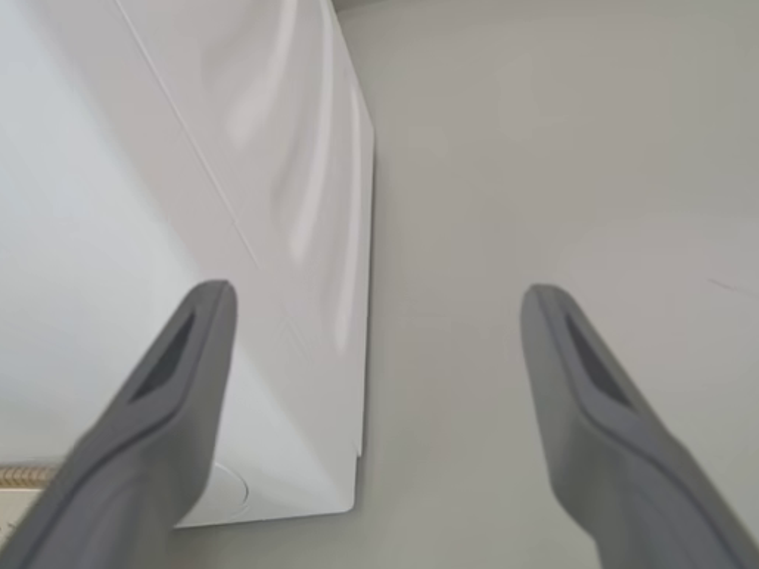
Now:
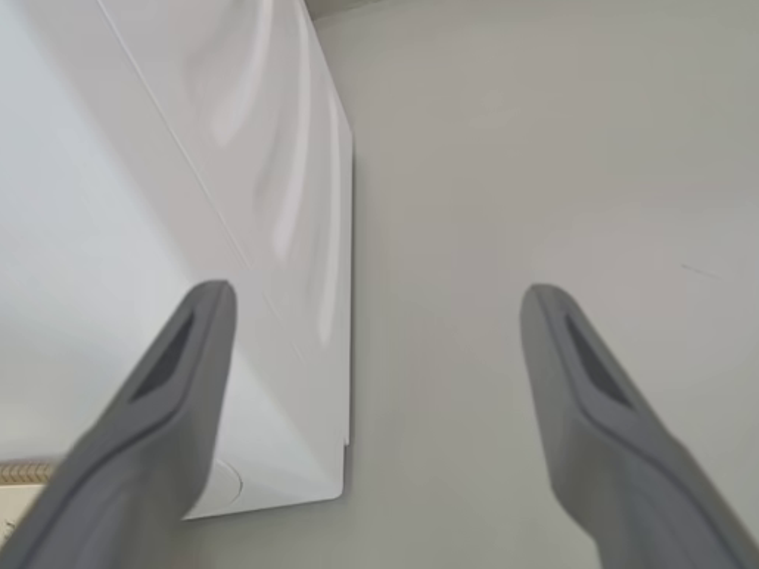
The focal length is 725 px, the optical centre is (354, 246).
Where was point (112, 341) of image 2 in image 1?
[119, 347]
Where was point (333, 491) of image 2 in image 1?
[344, 504]
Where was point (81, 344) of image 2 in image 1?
[87, 349]
